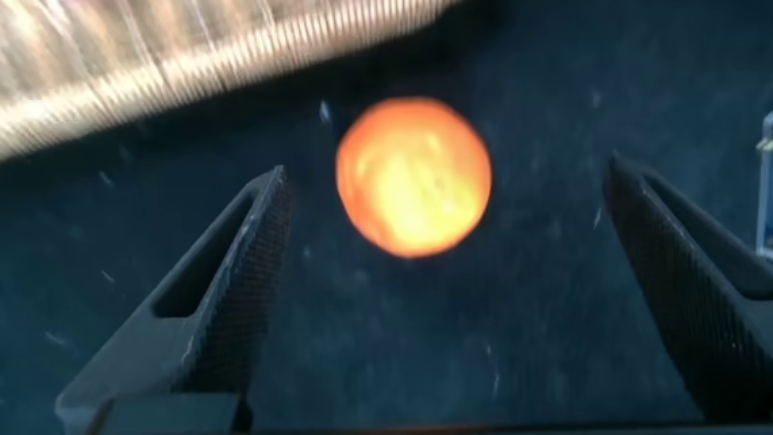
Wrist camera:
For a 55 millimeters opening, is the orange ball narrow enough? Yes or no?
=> No
